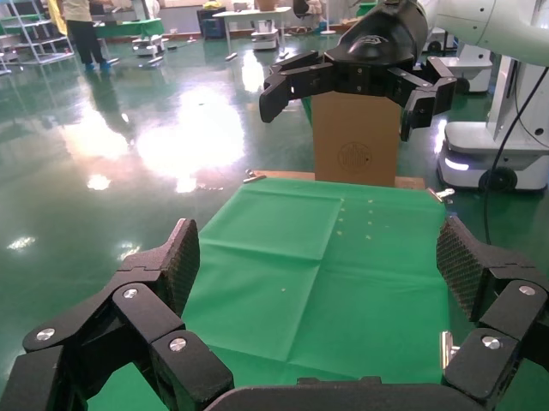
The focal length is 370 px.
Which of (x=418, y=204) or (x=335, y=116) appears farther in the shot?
(x=335, y=116)

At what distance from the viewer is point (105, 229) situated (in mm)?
2149

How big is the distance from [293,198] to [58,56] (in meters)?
6.029

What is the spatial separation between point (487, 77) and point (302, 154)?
2175 millimetres

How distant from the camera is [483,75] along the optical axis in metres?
3.517

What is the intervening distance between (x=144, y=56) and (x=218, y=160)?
3731 mm

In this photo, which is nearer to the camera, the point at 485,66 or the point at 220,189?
the point at 220,189

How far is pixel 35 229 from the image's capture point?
2184mm

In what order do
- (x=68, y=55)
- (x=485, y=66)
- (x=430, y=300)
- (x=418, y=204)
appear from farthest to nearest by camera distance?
(x=68, y=55)
(x=485, y=66)
(x=418, y=204)
(x=430, y=300)

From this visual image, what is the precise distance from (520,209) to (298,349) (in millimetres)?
1828

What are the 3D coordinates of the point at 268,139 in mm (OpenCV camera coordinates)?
(-47, -530, 3034)

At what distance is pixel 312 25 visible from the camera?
5.299 meters

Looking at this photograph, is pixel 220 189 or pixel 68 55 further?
pixel 68 55

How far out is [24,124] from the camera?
358.4 centimetres

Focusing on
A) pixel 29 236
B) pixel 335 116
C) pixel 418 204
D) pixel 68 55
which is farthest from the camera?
pixel 68 55

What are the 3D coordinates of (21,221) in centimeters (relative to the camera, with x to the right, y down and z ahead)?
(-148.6, 9.4, 225.4)

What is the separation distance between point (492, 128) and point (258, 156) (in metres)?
1.553

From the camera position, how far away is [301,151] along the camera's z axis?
2.831 meters

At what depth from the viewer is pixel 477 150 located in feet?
6.509

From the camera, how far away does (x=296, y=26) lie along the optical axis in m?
5.347

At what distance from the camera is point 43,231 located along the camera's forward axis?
7.089ft

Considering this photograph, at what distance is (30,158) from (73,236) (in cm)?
125.9

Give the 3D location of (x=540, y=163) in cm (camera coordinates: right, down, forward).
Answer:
(143.6, -22.5, 192.8)
